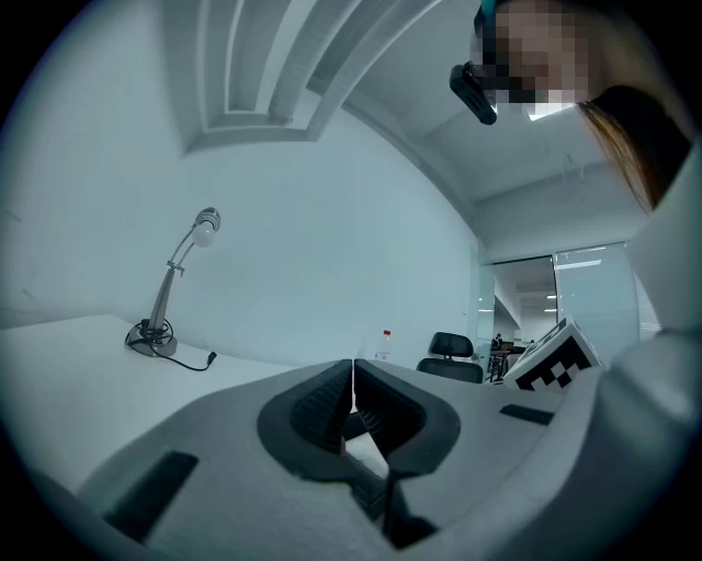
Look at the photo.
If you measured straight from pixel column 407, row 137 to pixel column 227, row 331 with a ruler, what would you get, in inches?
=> 91.0 in.
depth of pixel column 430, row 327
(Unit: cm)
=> 108.8 cm.
